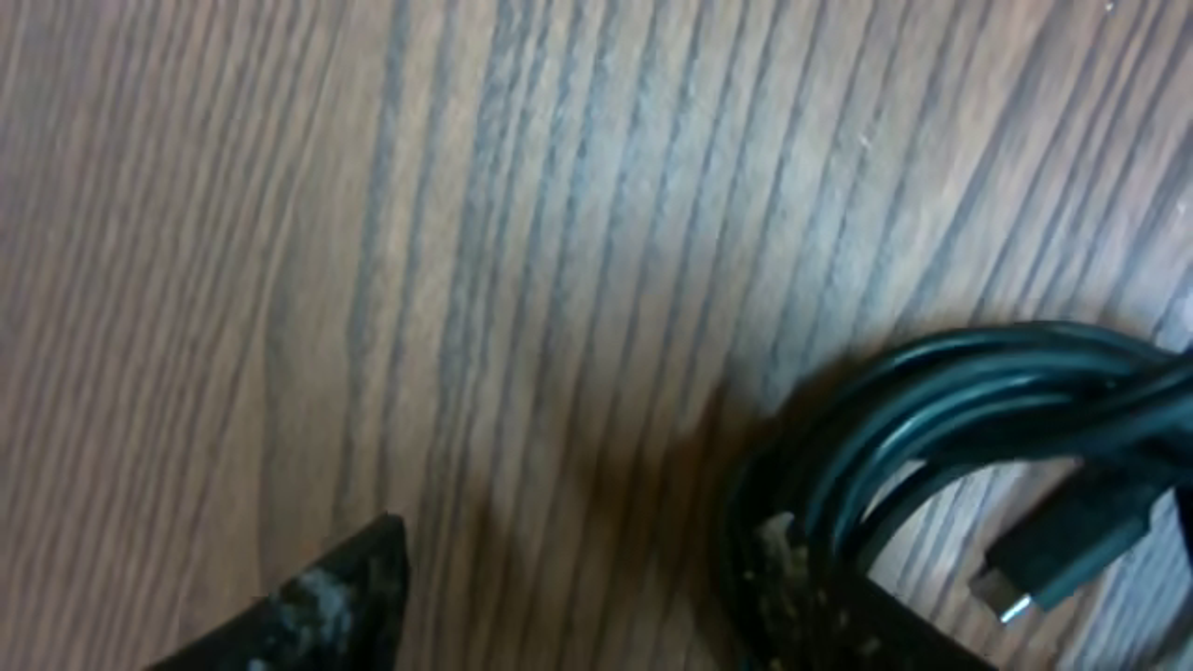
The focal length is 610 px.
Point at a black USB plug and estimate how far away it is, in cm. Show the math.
Location: (1078, 532)
Edge pixels: (991, 606), (1139, 479)
Size in the image = sqrt((1139 - 991)**2 + (606 - 479)**2) = 195 px
Real size ~ 3.5 cm
Depth = focal length * real size / size in the image = 610 * 3.5 / 195 = 10.9 cm
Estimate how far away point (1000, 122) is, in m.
0.11
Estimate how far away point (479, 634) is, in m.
0.13
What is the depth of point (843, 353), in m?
0.12
